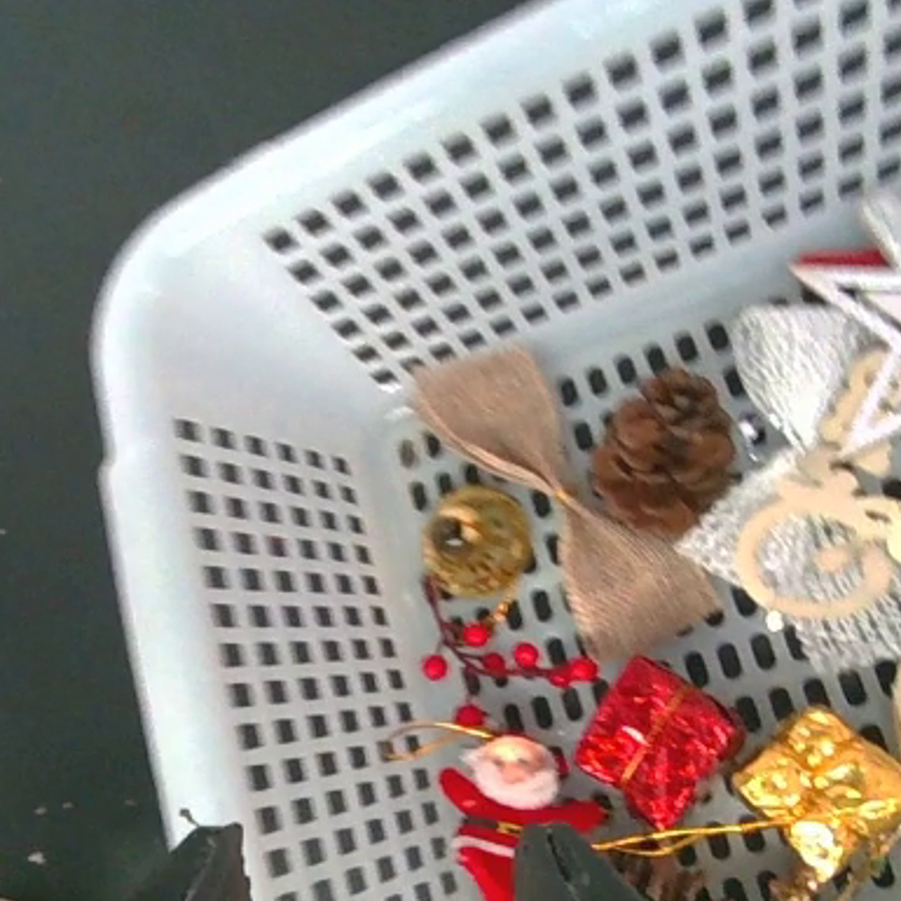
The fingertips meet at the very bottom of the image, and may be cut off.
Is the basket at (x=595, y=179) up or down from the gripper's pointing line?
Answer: Up
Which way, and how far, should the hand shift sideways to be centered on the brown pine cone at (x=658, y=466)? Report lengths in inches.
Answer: Right 3.0in
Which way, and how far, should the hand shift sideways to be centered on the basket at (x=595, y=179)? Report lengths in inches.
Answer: Right 2.3in
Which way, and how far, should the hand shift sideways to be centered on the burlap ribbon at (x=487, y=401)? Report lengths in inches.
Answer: Right 1.4in
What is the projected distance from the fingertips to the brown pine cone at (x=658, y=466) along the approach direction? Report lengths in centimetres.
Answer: Roughly 16.3cm
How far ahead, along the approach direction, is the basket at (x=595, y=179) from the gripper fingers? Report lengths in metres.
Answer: Roughly 0.192m
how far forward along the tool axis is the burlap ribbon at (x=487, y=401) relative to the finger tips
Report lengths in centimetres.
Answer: Roughly 21.3cm
